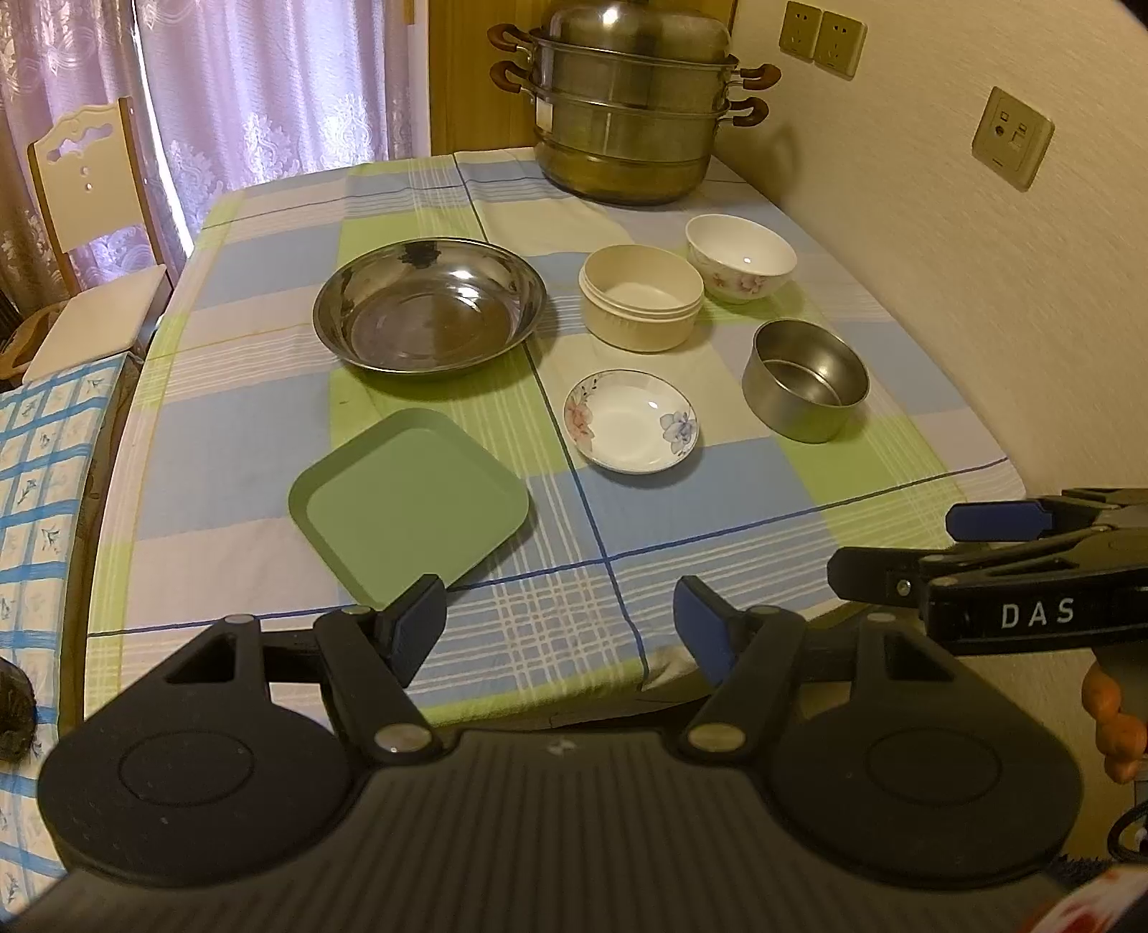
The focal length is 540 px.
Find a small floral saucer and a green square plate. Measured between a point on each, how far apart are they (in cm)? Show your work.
Small floral saucer: at (630, 420), depth ≈ 43.5 cm
Green square plate: at (408, 502), depth ≈ 37.1 cm
Difference across the image ≈ 17.6 cm
Depth difference = 43.5 - 37.1 = 6.4 cm
Straight-line distance = √(difference across the image² + depth difference²) = √(17.6² + 6.4²) = 18.7 cm
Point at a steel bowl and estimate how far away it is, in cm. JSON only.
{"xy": [805, 377], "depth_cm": 48.6}
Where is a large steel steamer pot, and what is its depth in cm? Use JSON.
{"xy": [628, 115], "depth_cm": 56.6}
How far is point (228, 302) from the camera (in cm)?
50.3
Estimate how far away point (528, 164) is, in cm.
75.7
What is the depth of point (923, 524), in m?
0.386
